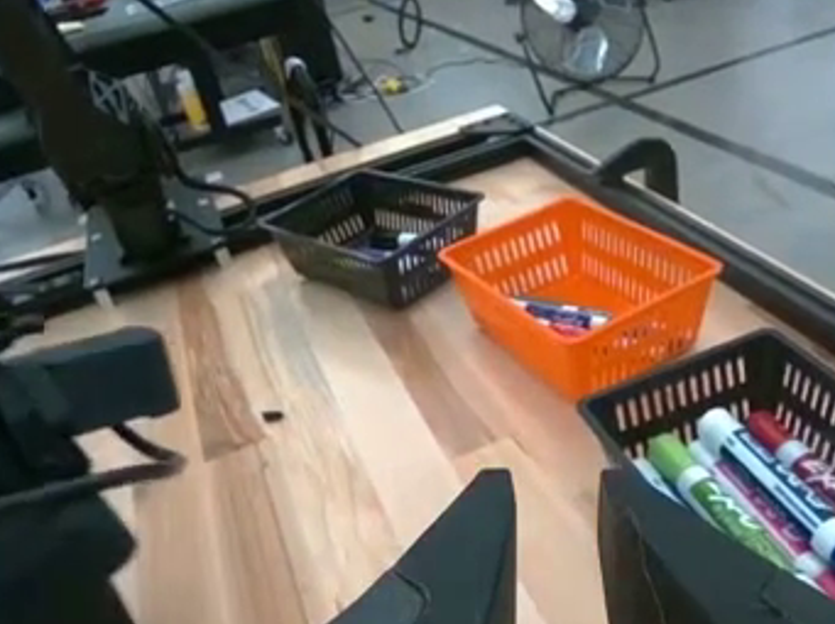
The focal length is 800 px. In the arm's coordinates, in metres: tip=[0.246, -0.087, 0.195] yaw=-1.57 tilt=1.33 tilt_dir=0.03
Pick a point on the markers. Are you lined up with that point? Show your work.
Markers: pixel (770, 483)
Going straight down, the gripper lands: below the image
Gap right in the image ~ 0.095 m
Gap up in the image ~ 0.178 m
Image right, in the arm's axes = (cos(yaw), sin(yaw)) = (cos(-1.57), sin(-1.57)) = (0.001, -1.000)
Image up, in the arm's axes = (-sin(yaw), cos(yaw)) = (1.000, 0.001)
Move = gap right * image right + gap up * image up = 0.095 * (0.001, -1.000) + 0.178 * (1.000, 0.001) = (0.178, -0.095) m
Target = tip + move = (0.246, -0.087) + (0.178, -0.095) = (0.424, -0.182) m
Length of the move = sqrt(0.178**2 + (-0.095)**2) = 0.202 m
Lined up (within 0.02 m)? 0.202 >= 0.02, so no
